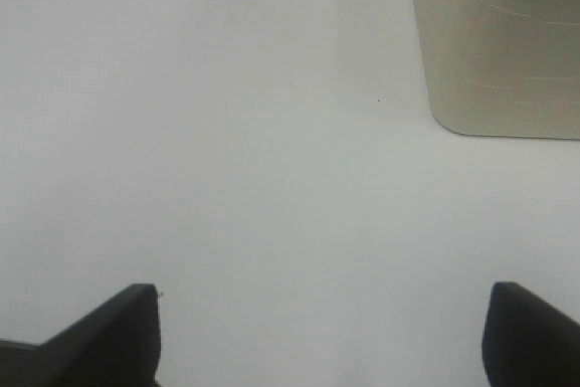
The beige bin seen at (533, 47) — how much sideways and how much up or down to line up? In centimeters, please. 13.3 cm to the right, then 4.2 cm up
How far does the beige bin lie from the point of view of this shot? In centimeters, please. 30.9 cm
